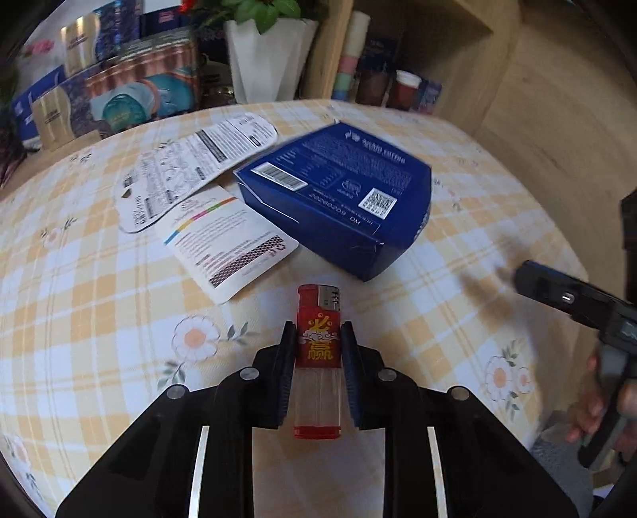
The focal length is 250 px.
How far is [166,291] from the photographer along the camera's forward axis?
0.143 meters

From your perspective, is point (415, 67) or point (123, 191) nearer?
point (123, 191)

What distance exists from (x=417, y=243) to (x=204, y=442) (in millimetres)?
221

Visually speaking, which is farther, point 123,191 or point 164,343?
point 123,191

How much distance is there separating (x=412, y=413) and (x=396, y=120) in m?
0.498

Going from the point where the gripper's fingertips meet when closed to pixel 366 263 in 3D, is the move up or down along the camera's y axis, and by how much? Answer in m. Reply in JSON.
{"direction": "up", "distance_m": 0.036}

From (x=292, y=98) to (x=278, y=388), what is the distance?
50.5 centimetres

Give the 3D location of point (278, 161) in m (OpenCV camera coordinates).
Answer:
(-0.029, -0.078, 0.172)

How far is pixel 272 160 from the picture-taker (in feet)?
0.564

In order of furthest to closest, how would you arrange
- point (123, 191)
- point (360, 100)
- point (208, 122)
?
1. point (360, 100)
2. point (208, 122)
3. point (123, 191)

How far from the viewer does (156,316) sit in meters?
0.132

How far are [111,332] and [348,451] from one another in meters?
0.167

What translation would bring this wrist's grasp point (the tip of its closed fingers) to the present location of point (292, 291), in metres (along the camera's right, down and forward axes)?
(-0.016, -0.017, 0.030)

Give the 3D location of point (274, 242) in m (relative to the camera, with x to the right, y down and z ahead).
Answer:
(-0.028, -0.015, 0.162)

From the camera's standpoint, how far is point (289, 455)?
4.04 inches

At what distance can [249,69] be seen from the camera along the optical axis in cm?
31.6

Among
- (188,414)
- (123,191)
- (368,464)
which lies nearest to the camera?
(188,414)

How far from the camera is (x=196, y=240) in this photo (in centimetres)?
15.3

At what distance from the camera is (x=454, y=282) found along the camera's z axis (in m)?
0.191

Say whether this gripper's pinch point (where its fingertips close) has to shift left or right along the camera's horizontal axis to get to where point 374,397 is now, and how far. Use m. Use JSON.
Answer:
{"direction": "right", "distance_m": 0.020}

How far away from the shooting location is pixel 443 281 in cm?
18.9

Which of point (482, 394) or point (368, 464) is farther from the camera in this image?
point (482, 394)

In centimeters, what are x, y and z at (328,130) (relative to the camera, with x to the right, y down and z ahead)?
(1.2, -13.3, 21.7)

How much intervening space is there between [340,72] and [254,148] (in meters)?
0.358

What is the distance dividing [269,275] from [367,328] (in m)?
0.074

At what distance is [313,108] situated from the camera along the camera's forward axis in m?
0.359

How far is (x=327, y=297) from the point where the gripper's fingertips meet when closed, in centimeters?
1.9
